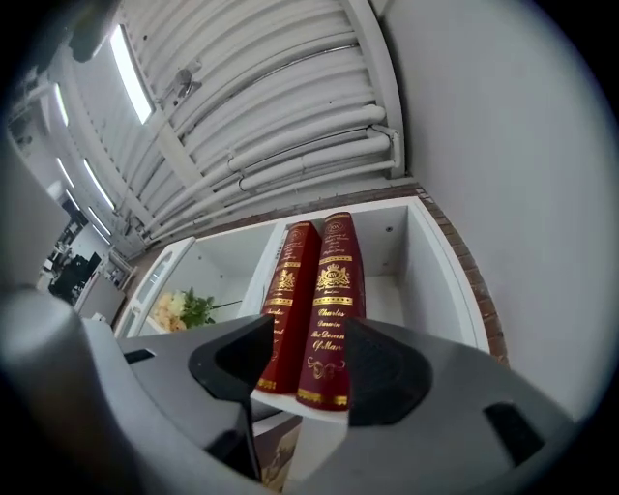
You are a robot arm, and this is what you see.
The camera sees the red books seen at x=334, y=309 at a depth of 149 millimetres.
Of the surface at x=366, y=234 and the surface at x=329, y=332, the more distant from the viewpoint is the surface at x=366, y=234.
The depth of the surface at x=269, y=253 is 277 millimetres.
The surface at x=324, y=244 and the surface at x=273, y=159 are 1248 millimetres apart.
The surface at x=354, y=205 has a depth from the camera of 294 millimetres.
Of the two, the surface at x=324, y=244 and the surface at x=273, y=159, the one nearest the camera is the surface at x=324, y=244.
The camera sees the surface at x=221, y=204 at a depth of 1236 millimetres.
